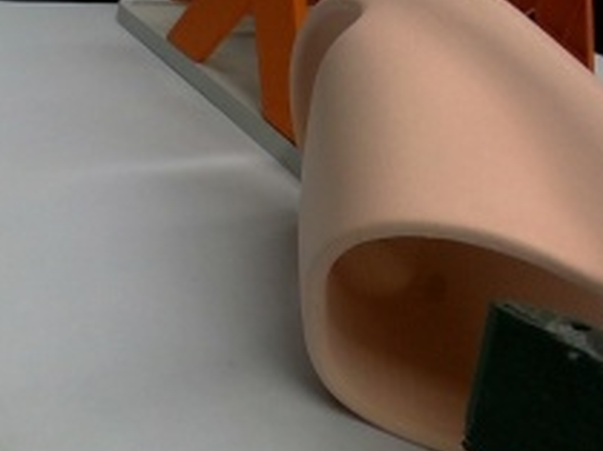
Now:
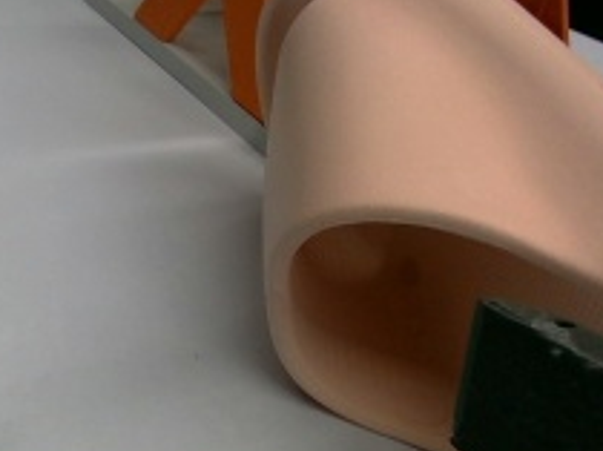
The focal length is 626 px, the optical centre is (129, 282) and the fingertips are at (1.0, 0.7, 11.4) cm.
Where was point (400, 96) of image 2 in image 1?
[433, 118]
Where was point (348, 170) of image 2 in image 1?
[383, 188]
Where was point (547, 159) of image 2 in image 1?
[573, 181]
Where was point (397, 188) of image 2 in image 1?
[430, 204]
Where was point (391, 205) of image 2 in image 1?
[424, 220]
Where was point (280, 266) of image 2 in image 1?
[317, 278]
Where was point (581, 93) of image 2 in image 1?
out of view
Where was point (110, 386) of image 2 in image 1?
[143, 391]
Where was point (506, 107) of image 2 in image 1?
[535, 132]
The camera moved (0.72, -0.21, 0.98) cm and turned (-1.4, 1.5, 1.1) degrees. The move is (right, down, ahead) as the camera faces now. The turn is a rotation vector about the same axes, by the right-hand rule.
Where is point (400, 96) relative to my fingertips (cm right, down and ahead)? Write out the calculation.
Match in image 1: (433, 118)
Lens distortion: small
With the camera's turn undone = (433, 118) rotated by (1.4, -1.5, -1.1) degrees = (412, 98)
Shift in x = 412 − 400 = 12 px
Pixels from centre = 412 − 129 = 283 px
Depth = (focal length × move right − pixels from centre × move ahead) / shift = (626 × 0.72 − 283 × 0.98) / 12 = (450.72 − 277.34) / 12 = 173.38 / 12 = 14.4 cm
Right of the camera = (x − centre x) × depth / focal length = (400 − 129) × 14.4 / 626 = 6.2 cm
Down from the camera = (y − centre y) × depth / focal length = (96 − 282) × 14.4 / 626 = -4.3 cm
Offset = (right, down, depth) − fingertips = (6.2, -4.3, 14.4) − (1.0, 0.7, 11.4) = (5.2, -5.0, 3.0) cm
Would closing now pinch that exact spot? no
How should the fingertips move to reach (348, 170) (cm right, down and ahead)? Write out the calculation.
Match in image 1: (383, 188)
Lens distortion: small
With the camera's turn undone = (383, 188) rotated by (1.4, -1.5, -1.1) degrees = (363, 169)
Shift in x = 363 − 348 = 15 px
Pixels from centre = 363 − 129 = 234 px
Depth = (focal length × move right − pixels from centre × move ahead) / shift = (626 × 0.72 − 234 × 0.98) / 15 = (450.72 − 229.32) / 15 = 221.4 / 15 = 14.8 cm
Right of the camera = (x − centre x) × depth / focal length = (348 − 129) × 14.8 / 626 = 5.2 cm
Down from the camera = (y − centre y) × depth / focal length = (170 − 282) × 14.8 / 626 = -2.6 cm
Offset = (right, down, depth) − fingertips = (5.2, -2.6, 14.8) − (1.0, 0.7, 11.4) = (4.2, -3.3, 3.4) cm
Would closing now pinch that exact spot? no
